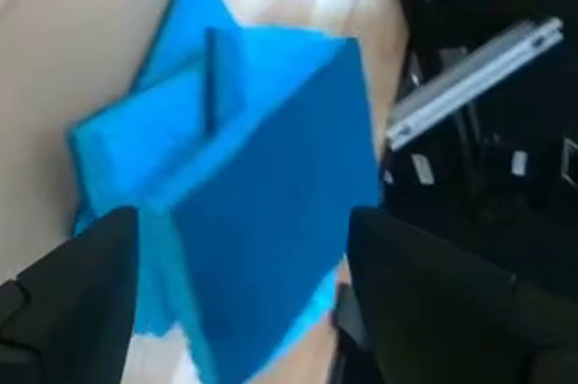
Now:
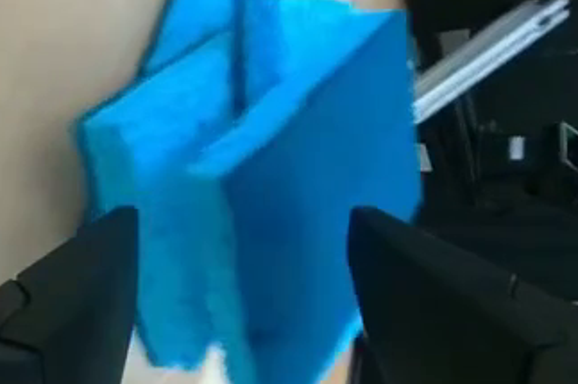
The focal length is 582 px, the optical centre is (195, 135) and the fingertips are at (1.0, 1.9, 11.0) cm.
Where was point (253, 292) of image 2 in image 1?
[211, 289]
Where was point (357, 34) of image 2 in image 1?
[313, 63]
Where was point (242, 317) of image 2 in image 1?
[200, 310]
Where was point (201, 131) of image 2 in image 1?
[178, 143]
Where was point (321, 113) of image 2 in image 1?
[276, 135]
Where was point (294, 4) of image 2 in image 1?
[261, 36]
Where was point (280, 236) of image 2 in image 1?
[237, 242]
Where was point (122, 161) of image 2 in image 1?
[107, 166]
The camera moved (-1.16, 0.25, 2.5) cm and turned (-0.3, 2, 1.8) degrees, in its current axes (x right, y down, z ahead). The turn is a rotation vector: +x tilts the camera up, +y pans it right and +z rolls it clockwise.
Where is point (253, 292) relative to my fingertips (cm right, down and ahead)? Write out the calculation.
In image 1: (211, 289)
Lens distortion: small
With the camera's turn undone = (211, 289) rotated by (0.3, -2, -1.8) degrees = (195, 285)
Disparity in x = 195 - 253 = -58 px
Pixels from centre = 195 - 195 = 0 px
Depth = (focal length × move right - pixels from centre × move ahead) / disparity = (582 × (-1.16) - 0 × 2.5) / (-58) = (-675.12 - 0) / (-58) = -675.12 / (-58) = 11.6 cm
Right of the camera = (x - centre x) × depth / focal length = (253 - 195) × 11.6 / 582 = 1.2 cm
Down from the camera = (y - centre y) × depth / focal length = (292 - 135) × 11.6 / 582 = 3.1 cm
Offset = (right, down, depth) - fingertips = (1.2, 3.1, 11.6) - (1.0, 1.9, 11.0) = (0.2, 1.2, 0.6) cm
Would the fingertips close on that exact spot? maybe
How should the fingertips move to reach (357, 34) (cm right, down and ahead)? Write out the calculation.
In image 1: (313, 63)
Lens distortion: small
With the camera's turn undone = (313, 63) rotated by (0.3, -2, -1.8) degrees = (290, 57)
Disparity in x = 290 - 357 = -67 px
Pixels from centre = 290 - 195 = 95 px
Depth = (focal length × move right - pixels from centre × move ahead) / disparity = (582 × (-1.16) - 95 × 2.5) / (-67) = (-675.12 - 237.5) / (-67) = -912.62 / (-67) = 13.6 cm
Right of the camera = (x - centre x) × depth / focal length = (357 - 195) × 13.6 / 582 = 3.8 cm
Down from the camera = (y - centre y) × depth / focal length = (34 - 135) × 13.6 / 582 = -2.4 cm
Offset = (right, down, depth) - fingertips = (3.8, -2.4, 13.6) - (1.0, 1.9, 11.0) = (2.8, -4.3, 2.6) cm
Would the fingertips close on that exact spot? no
